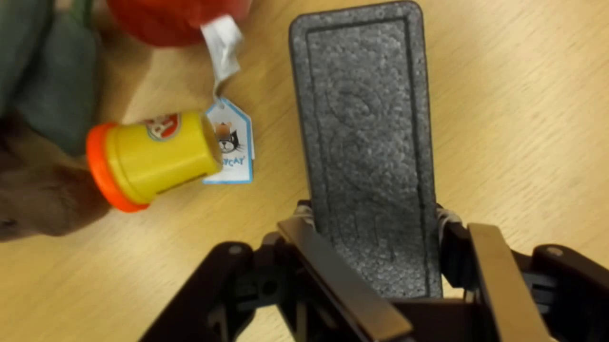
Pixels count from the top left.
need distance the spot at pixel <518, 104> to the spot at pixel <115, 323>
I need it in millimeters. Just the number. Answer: 296
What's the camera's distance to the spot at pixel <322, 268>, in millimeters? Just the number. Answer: 96
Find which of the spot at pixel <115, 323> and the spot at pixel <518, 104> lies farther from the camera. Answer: spot at pixel <115, 323>
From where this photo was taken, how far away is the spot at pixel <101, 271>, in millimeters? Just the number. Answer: 232
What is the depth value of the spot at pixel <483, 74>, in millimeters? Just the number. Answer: 202
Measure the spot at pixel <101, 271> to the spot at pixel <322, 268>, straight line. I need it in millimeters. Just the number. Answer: 200
